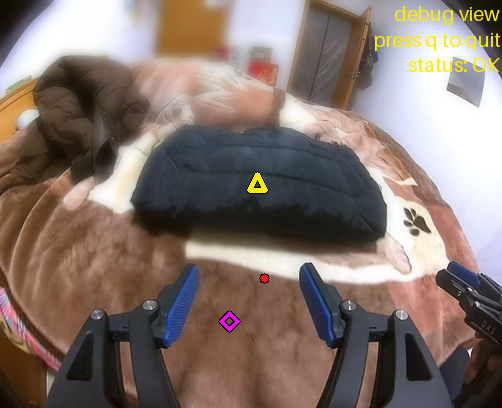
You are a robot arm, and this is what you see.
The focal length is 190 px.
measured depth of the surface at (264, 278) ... 28.6cm
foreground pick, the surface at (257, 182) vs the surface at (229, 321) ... The surface at (229, 321)
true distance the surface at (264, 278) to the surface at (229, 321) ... 9.0cm
